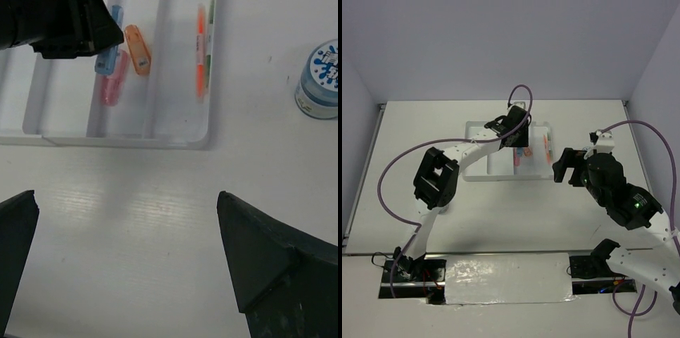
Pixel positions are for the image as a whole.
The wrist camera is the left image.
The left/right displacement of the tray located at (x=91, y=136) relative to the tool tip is 6.2 centimetres to the left.
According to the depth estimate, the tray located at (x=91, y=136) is 44.5 centimetres from the camera.
